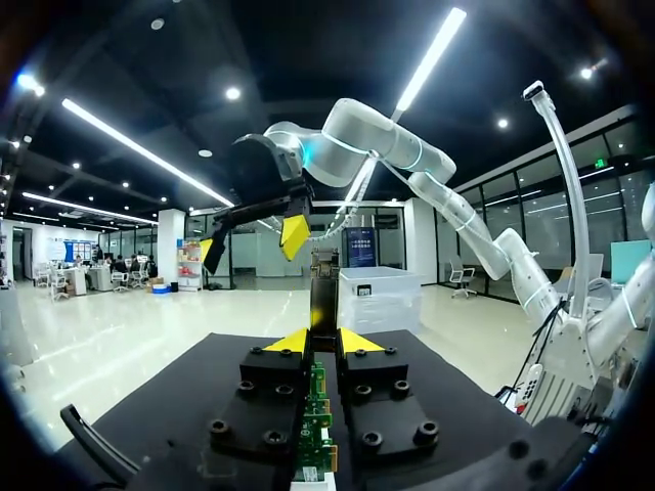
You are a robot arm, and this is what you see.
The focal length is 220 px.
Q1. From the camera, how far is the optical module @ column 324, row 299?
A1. 11.2 centimetres

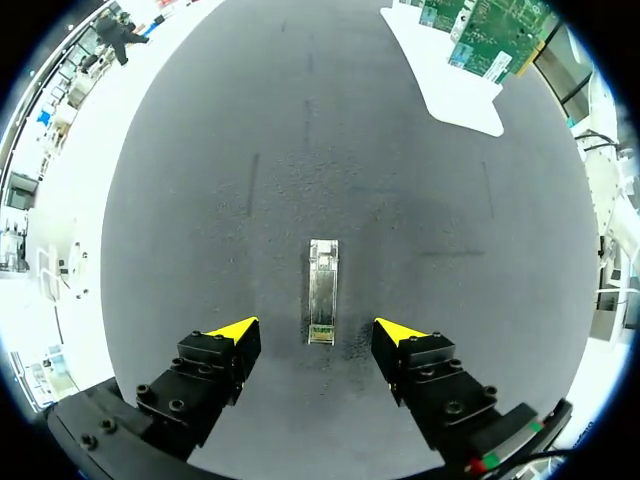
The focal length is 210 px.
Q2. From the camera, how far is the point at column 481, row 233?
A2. 11.1 centimetres

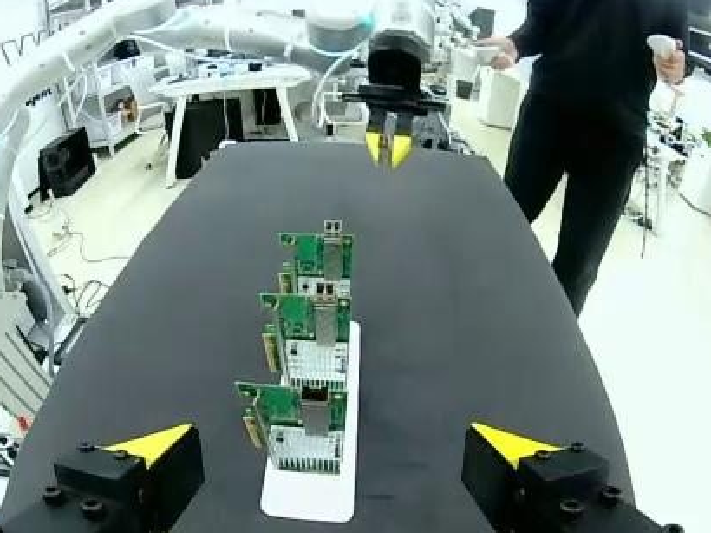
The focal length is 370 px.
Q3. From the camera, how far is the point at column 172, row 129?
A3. 239.8 centimetres

